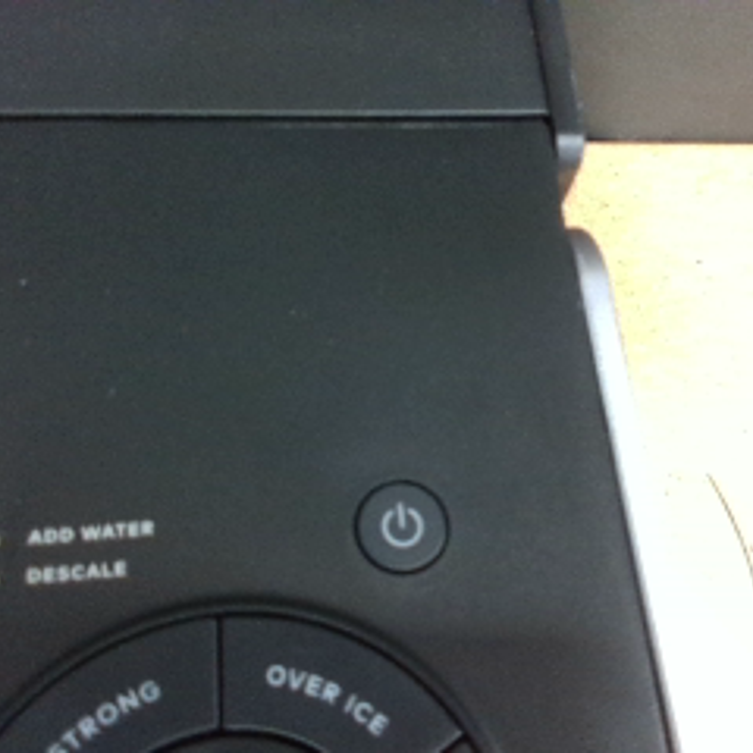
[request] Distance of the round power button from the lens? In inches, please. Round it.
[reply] Around 5 inches
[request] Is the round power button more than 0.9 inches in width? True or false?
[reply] False
